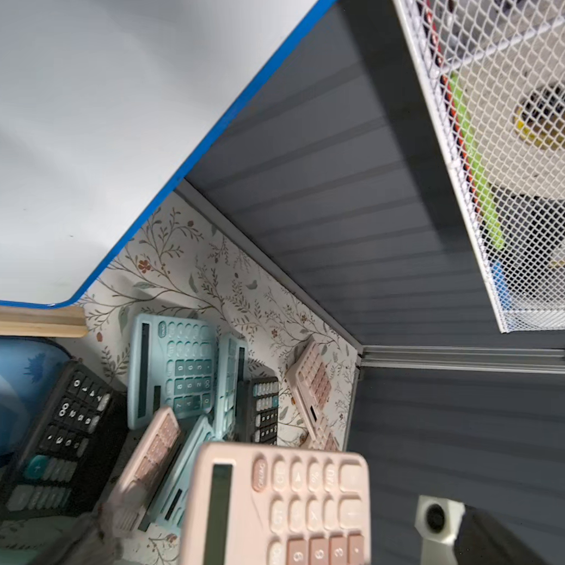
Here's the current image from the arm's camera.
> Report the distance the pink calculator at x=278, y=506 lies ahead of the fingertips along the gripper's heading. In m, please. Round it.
0.08 m
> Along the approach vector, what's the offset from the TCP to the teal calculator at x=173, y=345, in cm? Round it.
33 cm
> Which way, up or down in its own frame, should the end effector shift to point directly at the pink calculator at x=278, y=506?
Down
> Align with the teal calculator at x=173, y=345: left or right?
Left
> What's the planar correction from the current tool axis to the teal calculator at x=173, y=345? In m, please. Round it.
Left 0.13 m and down 0.14 m
